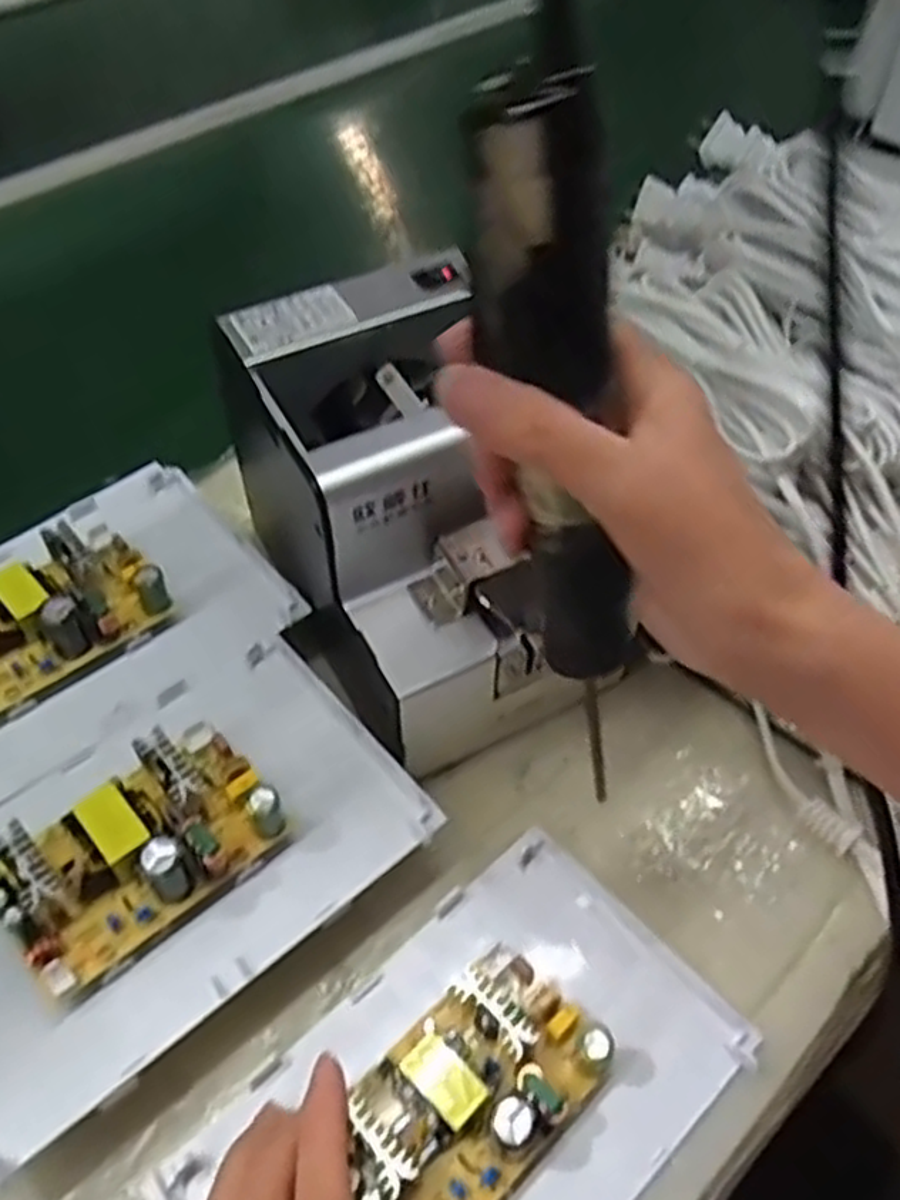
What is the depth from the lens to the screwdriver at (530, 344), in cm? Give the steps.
Opposite edges: (553, 71), (601, 802)
Real size parallel to the image plane: about 25.7 cm
Apparent size = sqrt((601 - 553)^2 + (802 - 71)^2) = 733 px
Focal length: about 930 px
Distance from the camera = focal length * real size / apparent size = 930 * 25.7 / 733 = 32.6 cm
